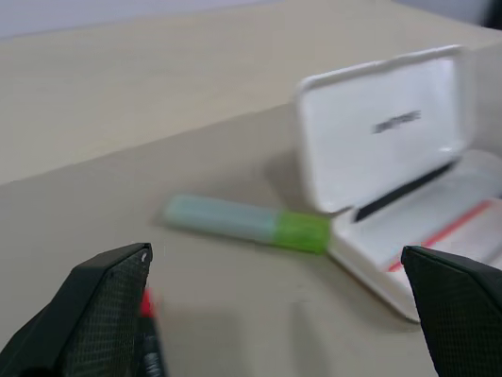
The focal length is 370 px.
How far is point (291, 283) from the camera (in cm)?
21.8
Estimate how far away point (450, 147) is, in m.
0.308
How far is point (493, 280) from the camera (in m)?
0.073
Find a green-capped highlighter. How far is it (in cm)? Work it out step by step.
Pixel: (283, 229)
Edge pixels: (165, 208), (328, 236)
Span in the image = √((328 − 165)² + (236 − 208)²) = 165 px
Actual span ≈ 10.9 cm
Distance = focal length × actual span ÷ span in the image = 370 × 10.9 ÷ 165 = 24.4 cm
